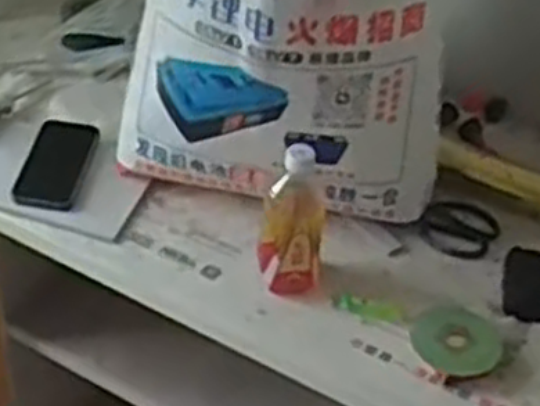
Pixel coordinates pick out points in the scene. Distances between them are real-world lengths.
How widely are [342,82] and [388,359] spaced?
0.305m

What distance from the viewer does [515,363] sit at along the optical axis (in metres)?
1.131

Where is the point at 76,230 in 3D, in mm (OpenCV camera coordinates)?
(-232, 33, 1202)

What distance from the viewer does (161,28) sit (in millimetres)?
1134

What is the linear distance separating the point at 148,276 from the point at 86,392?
0.486 m

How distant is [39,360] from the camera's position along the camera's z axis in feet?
5.163

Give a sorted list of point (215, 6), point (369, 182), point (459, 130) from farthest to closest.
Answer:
point (459, 130) > point (369, 182) > point (215, 6)

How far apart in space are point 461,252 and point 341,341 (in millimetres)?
212

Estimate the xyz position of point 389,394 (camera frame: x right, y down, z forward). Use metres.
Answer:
(0.131, 0.209, 1.102)

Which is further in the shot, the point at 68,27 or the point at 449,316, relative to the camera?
the point at 68,27

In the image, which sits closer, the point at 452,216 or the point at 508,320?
the point at 508,320

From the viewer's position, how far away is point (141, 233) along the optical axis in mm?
1218

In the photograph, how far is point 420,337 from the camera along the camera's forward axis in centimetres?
111.6

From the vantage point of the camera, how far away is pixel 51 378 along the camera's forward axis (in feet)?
5.194

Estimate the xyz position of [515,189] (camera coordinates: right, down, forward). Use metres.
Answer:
(0.313, -0.016, 1.330)

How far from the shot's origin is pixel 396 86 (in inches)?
43.38

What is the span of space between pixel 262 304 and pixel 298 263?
6.3 centimetres

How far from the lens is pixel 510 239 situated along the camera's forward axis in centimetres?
128.7

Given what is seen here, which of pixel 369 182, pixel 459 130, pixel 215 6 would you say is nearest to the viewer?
pixel 215 6

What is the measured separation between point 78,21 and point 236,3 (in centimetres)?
50.8

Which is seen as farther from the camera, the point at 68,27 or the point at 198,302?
the point at 68,27

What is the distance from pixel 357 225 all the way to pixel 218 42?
0.291 metres

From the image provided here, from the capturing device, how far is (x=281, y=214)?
3.619 ft
